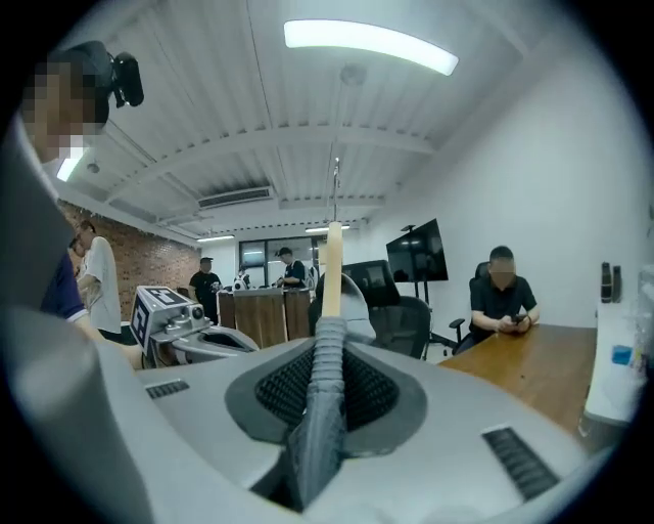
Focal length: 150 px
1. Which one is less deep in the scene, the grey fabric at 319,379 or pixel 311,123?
grey fabric at 319,379
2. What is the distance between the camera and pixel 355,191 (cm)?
301.9
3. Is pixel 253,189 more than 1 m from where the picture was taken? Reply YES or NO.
YES
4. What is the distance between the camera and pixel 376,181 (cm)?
267.5
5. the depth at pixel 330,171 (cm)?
231.0
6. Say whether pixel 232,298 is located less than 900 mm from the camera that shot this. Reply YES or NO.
NO
